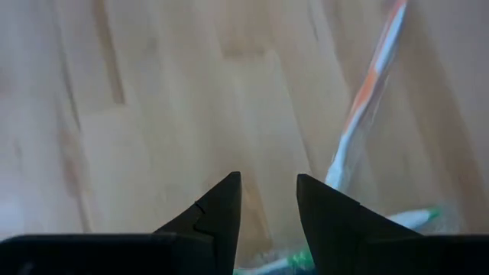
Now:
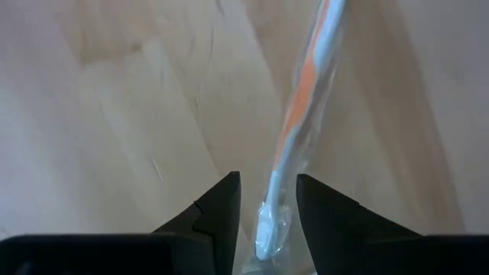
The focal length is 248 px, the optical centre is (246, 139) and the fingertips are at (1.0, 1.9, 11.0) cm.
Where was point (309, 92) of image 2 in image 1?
[371, 89]
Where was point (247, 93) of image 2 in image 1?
[327, 88]
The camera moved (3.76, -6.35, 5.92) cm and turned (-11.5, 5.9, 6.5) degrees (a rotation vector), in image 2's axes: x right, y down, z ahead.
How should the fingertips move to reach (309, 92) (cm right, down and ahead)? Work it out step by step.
In image 1: (371, 89)
Lens distortion: small
Corrected for the turn = (371, 89) rotated by (11.5, -5.9, -6.5) degrees = (338, 25)
Disparity in y = 25 - 92 = -67 px
Pixels from centre = 25 - 139 = -114 px
Depth = (focal length * move down - pixels from centre * move ahead) / disparity = (248 * (-6.35) - (-114) * 5.92) / (-67) = (-1574.8 - (-674.88)) / (-67) = -899.92 / (-67) = 13.4 cm
Right of the camera = (x - centre x) * depth / focal length = (309 - 246) * 13.4 / 248 = 3.4 cm
Down from the camera = (y - centre y) * depth / focal length = (92 - 139) * 13.4 / 248 = -2.5 cm
From the fingertips = (right, down, depth) - fingertips = (3.4, -2.5, 13.4) - (1.0, 1.9, 11.0) = (2.4, -4.4, 2.4) cm
Between the fingers? no
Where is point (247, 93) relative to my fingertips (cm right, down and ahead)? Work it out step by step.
In image 1: (327, 88)
Lens distortion: small
Corrected for the turn = (327, 88) rotated by (11.5, -5.9, -6.5) degrees = (295, 27)
Disparity in y = 27 - 93 = -66 px
Pixels from centre = 27 - 139 = -112 px
Depth = (focal length * move down - pixels from centre * move ahead) / disparity = (248 * (-6.35) - (-112) * 5.92) / (-66) = (-1574.8 - (-663.04)) / (-66) = -911.76 / (-66) = 13.8 cm
Right of the camera = (x - centre x) * depth / focal length = (247 - 246) * 13.8 / 248 = 0.1 cm
Down from the camera = (y - centre y) * depth / focal length = (93 - 139) * 13.8 / 248 = -2.6 cm
From the fingertips = (right, down, depth) - fingertips = (0.1, -2.6, 13.8) - (1.0, 1.9, 11.0) = (-0.9, -4.5, 2.8) cm
Between the fingers? no
